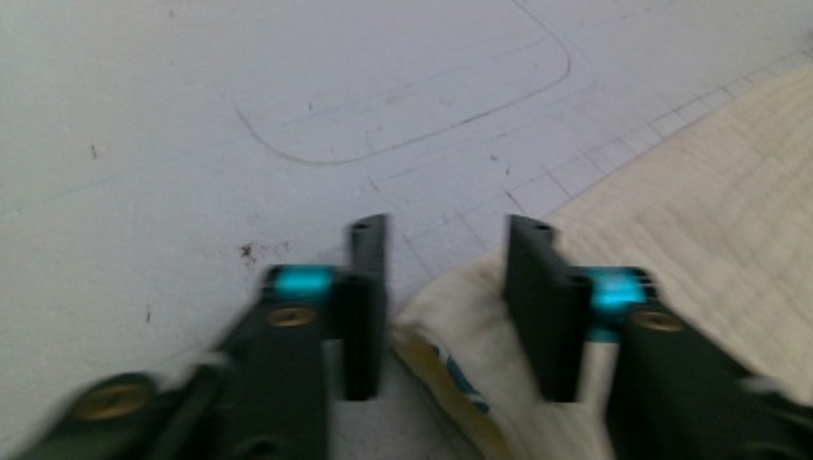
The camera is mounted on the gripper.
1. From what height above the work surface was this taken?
104 mm
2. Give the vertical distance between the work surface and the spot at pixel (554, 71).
0 mm
